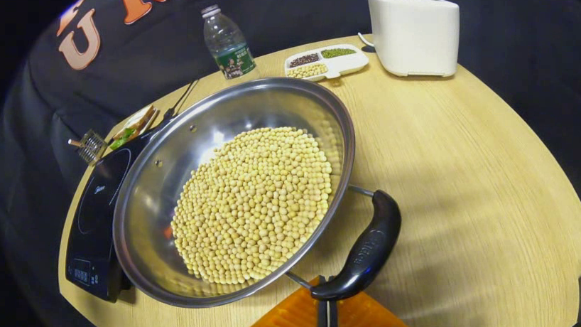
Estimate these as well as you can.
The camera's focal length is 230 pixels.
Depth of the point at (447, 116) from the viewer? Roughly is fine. The camera is 9in from the point at (447, 116).
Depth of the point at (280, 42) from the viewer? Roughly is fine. The camera is 23in from the point at (280, 42).
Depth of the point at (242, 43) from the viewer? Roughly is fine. The camera is 12in from the point at (242, 43).
